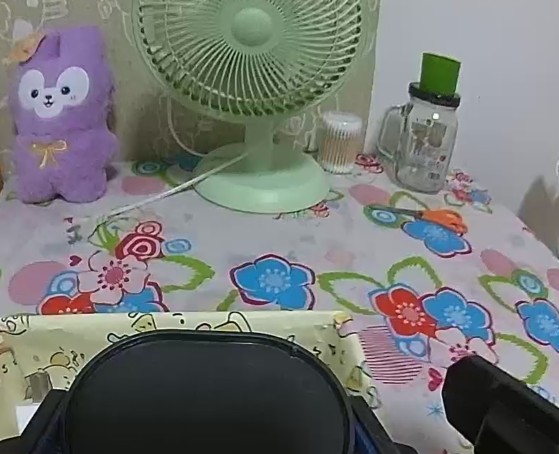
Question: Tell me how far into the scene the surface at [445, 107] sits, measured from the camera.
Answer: 52.5 cm

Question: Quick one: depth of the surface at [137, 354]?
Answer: 10.7 cm

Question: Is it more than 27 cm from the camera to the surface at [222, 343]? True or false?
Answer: false

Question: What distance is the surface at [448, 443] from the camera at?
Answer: 26.0 cm

